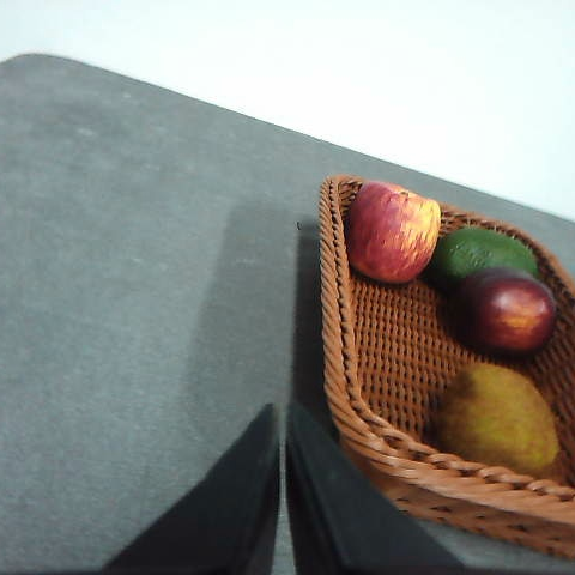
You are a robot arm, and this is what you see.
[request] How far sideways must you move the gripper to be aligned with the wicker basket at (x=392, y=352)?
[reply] 6.9 cm to the right to line up with the wicker basket at (x=392, y=352).
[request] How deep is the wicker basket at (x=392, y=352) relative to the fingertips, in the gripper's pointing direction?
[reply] Estimated 20.7 cm.
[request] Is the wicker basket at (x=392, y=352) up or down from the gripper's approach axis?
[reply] In the end effector's frame, the vertical direction toward the wicker basket at (x=392, y=352) is down.
